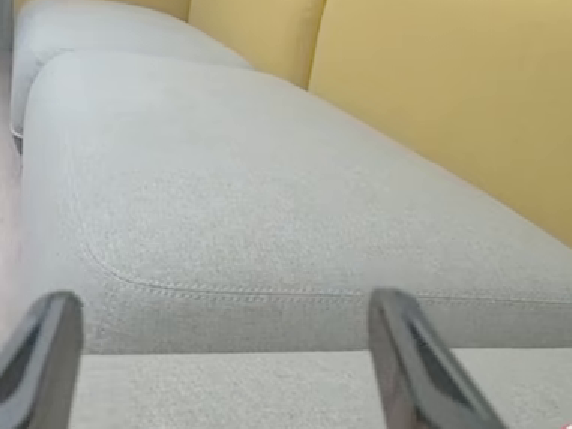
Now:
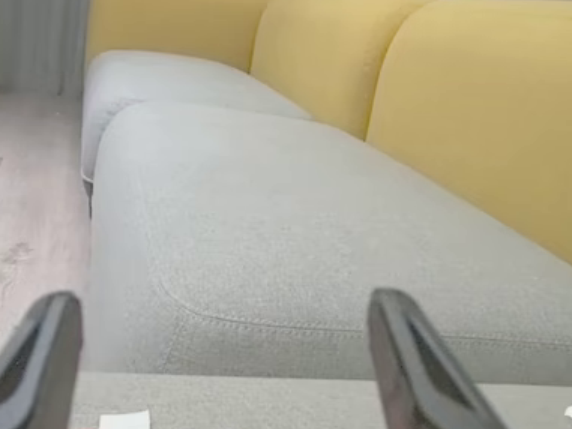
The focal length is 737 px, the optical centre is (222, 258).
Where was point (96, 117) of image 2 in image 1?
[25, 69]
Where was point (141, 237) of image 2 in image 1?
[68, 197]
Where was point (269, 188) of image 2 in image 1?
[207, 140]
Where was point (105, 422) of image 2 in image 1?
hidden
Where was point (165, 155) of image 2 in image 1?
[95, 106]
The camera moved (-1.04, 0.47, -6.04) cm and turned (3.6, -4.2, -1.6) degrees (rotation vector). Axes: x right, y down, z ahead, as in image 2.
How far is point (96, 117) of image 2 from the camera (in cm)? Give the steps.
Same point in image 1: (25, 69)
Lens distortion: small
With the camera's turn undone = (25, 69) rotated by (-3.6, 4.2, 1.6) degrees = (89, 116)
Shift in x = 89 - 96 = -7 px, too small to triangulate
Depth ~ 182.4 cm
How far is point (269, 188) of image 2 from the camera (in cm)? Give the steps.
Same point in image 1: (207, 140)
Lens distortion: small
With the camera's turn undone = (207, 140) rotated by (-3.6, 4.2, 1.6) degrees = (264, 187)
Shift in x = 264 - 269 = -5 px, too small to triangulate
Depth ~ 93.8 cm
